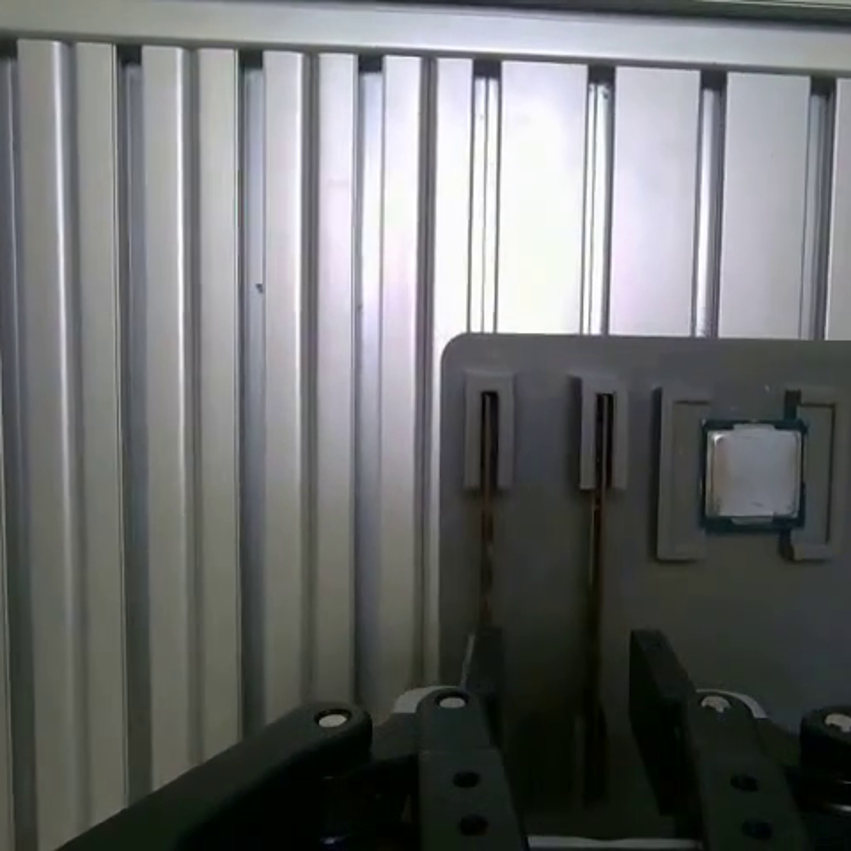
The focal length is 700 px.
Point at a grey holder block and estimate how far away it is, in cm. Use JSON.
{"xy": [819, 406], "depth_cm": 23.4}
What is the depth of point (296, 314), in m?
0.241
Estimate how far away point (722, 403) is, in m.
0.236
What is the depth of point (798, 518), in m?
0.236
